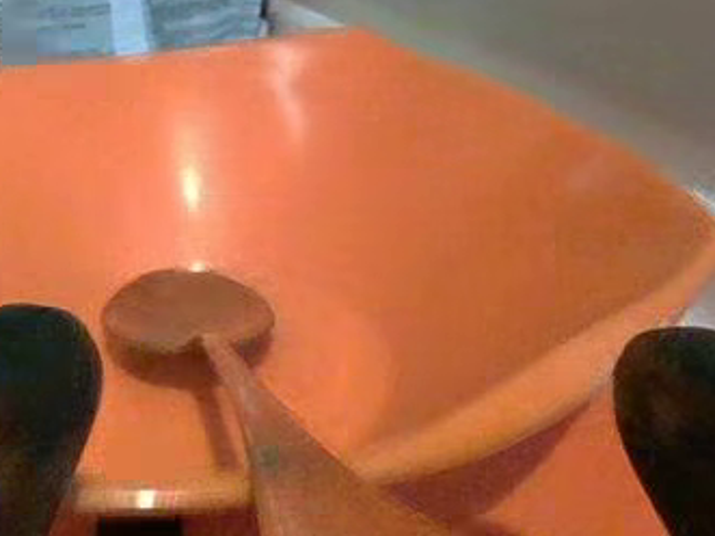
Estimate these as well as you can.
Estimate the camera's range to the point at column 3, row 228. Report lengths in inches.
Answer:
8.7 in.
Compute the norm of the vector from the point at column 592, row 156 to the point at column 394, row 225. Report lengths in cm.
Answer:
5.4 cm.
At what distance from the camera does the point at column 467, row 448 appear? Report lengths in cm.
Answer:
12.2 cm.
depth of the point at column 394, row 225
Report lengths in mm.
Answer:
233 mm.
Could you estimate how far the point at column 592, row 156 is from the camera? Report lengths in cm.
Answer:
20.4 cm.
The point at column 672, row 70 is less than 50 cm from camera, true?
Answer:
Yes.
